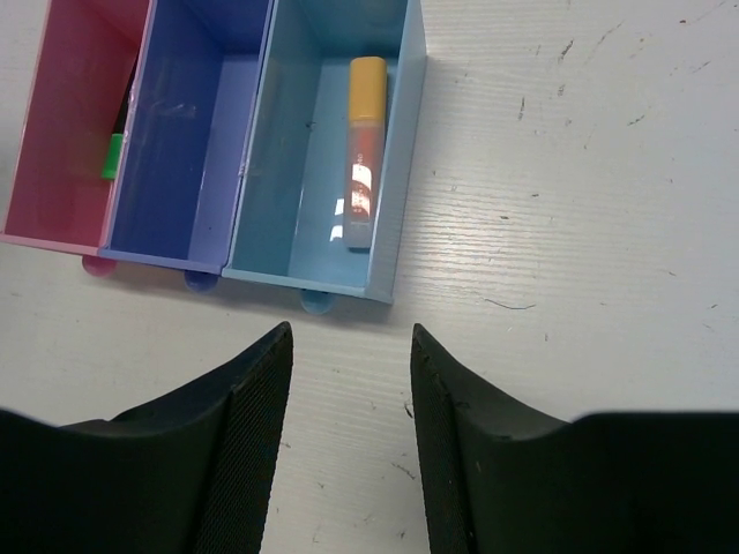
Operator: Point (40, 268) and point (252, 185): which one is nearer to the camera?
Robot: point (252, 185)
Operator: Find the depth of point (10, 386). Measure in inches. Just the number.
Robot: 13.1
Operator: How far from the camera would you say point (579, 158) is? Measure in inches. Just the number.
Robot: 10.4
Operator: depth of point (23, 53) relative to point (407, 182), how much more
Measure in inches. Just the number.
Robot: 3.5
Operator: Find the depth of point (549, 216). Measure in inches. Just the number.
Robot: 10.4
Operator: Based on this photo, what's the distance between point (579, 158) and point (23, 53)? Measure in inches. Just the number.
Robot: 17.0
